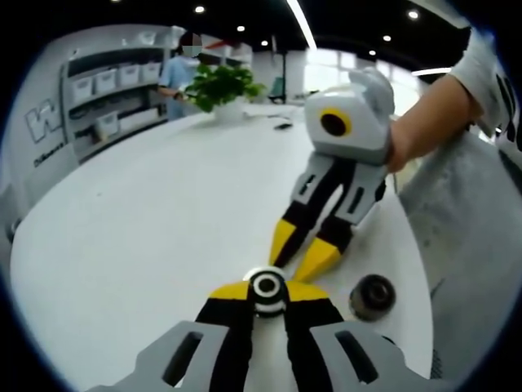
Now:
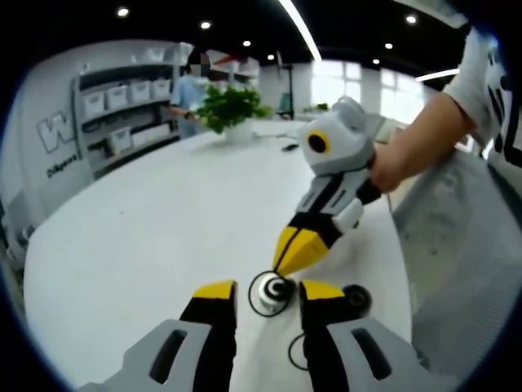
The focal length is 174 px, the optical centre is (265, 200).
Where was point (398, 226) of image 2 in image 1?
[407, 211]
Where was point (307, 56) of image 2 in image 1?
[302, 44]
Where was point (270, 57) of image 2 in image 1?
[264, 43]
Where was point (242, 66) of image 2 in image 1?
[235, 51]
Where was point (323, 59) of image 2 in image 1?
[318, 47]
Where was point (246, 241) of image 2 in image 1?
[236, 222]
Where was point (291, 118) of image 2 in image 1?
[283, 102]
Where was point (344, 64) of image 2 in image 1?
[339, 54]
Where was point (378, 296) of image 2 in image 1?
[398, 288]
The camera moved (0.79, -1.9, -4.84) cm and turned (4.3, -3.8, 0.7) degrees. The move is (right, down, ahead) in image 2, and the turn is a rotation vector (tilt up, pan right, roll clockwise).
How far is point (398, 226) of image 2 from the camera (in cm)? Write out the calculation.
Same point in image 1: (407, 211)
Lens distortion: too large to triangulate
Depth by eye ≈ 27.6 cm
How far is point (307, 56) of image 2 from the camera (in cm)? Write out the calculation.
Same point in image 1: (302, 44)
Lens distortion: too large to triangulate
Depth by eye ≈ 362.4 cm
